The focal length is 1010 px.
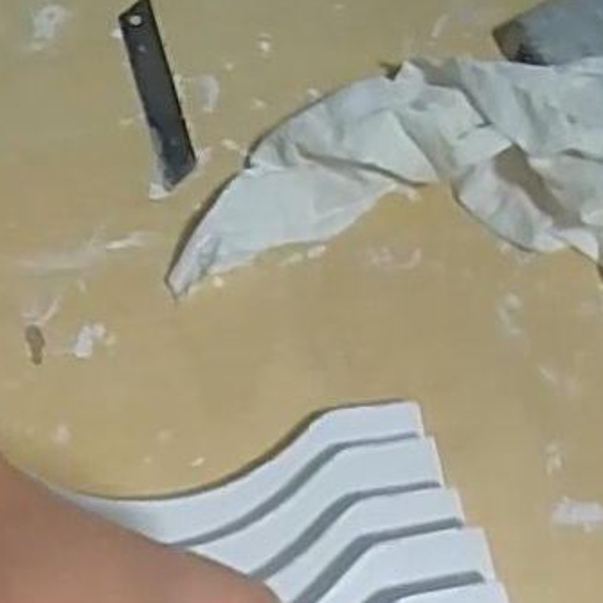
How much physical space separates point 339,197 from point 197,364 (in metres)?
0.09

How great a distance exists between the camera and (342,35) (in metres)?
0.47

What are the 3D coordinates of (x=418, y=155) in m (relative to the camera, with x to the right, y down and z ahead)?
(0.047, -0.059, 0.401)

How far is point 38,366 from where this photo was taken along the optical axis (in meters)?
0.40

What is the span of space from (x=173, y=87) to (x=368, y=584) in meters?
0.24

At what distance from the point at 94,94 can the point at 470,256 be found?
0.18 meters

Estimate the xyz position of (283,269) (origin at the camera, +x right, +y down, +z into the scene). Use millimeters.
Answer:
(-8, -14, 426)

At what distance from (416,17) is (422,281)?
13.7 cm

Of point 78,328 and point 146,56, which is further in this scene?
point 146,56

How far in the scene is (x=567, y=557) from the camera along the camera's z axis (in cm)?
38.8

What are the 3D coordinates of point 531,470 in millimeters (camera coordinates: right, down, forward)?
(89, 65, 401)

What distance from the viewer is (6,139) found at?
438 millimetres

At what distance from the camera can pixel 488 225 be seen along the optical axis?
0.43 meters

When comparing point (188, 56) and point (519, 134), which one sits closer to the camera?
point (519, 134)

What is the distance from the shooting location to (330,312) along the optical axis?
1.376 ft

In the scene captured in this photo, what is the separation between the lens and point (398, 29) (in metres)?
0.47

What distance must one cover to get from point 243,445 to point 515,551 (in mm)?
110

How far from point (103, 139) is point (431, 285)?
0.16 metres

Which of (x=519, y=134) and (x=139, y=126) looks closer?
(x=519, y=134)

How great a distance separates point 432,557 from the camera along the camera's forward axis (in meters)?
0.33

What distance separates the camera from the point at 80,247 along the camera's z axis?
422mm

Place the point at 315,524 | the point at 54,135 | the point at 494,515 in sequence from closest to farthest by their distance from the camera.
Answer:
the point at 315,524, the point at 494,515, the point at 54,135

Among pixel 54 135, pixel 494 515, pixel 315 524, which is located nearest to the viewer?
pixel 315 524
